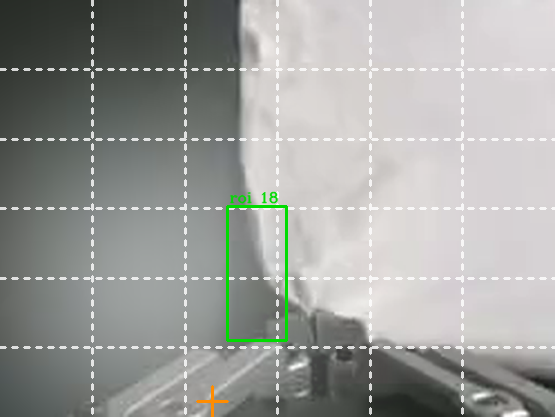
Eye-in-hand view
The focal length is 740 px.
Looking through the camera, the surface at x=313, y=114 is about 14.7 in away.
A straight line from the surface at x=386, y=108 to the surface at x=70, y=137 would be 6.4 in long.
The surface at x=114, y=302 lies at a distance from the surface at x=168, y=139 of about 4.1 in.
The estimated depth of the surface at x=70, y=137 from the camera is 13.5 in.
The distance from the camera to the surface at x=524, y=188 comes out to 13.6 in.
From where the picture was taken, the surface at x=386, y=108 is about 15.2 in away.
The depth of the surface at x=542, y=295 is 11.5 in.
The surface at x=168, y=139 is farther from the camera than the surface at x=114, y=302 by 3.1 in.
